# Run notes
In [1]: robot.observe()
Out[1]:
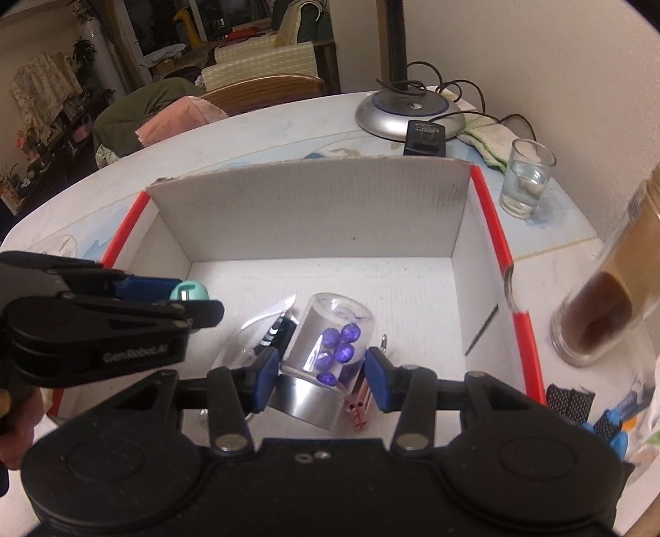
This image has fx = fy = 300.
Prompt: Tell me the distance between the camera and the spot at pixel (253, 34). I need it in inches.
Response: about 92.9 inches

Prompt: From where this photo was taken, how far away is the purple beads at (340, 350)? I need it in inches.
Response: about 5.2 inches

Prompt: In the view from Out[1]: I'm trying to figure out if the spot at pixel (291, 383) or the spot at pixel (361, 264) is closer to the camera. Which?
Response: the spot at pixel (291, 383)

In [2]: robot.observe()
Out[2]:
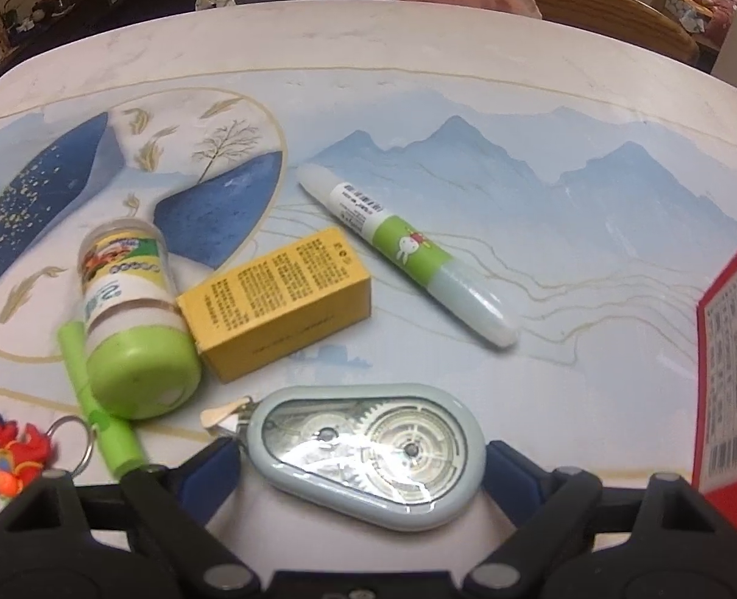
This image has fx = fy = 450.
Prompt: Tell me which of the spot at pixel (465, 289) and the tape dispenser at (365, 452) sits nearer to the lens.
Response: the tape dispenser at (365, 452)

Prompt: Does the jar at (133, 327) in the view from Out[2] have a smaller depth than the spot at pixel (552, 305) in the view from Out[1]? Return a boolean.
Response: true

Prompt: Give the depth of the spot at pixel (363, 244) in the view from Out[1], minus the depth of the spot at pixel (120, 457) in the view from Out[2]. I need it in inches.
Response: 5.1 inches

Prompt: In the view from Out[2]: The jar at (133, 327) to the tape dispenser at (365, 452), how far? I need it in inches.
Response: about 3.6 inches

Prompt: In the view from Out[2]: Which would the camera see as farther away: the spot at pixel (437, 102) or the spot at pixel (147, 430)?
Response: the spot at pixel (437, 102)

